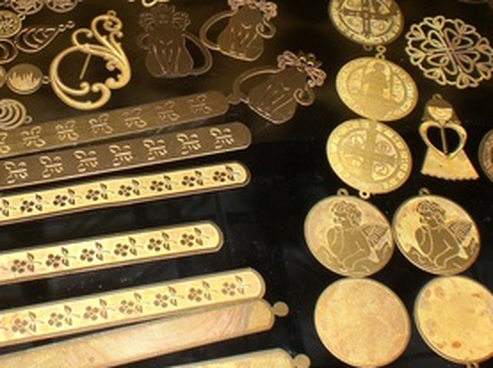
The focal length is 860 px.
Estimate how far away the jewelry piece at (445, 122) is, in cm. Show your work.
Edge pixels: (439, 94), (443, 179)
Physical size ≈ 3.5 cm
Apparent size = √((443 - 439)² + (179 - 94)²) = 85 px
Distance from the camera = focal length · physical size / apparent size = 860 · 3.5 / 85 = 35.4 cm
